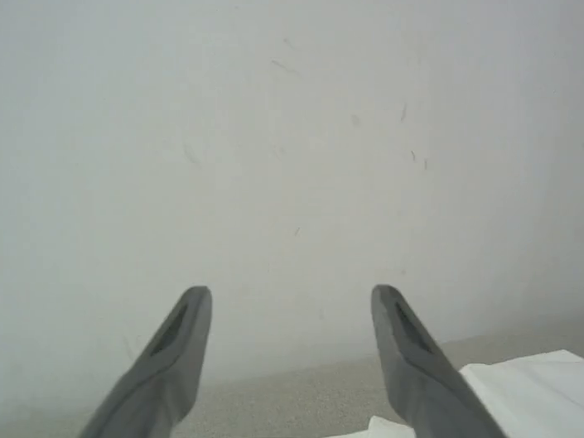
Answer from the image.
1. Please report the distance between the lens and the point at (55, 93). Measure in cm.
46.4 cm
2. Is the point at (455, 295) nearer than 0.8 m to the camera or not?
yep
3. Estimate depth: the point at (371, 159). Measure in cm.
54.1 cm
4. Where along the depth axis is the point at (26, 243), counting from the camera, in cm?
49.1 cm
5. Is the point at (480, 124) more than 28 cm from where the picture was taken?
yep
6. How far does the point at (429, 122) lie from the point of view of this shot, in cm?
54.3 cm
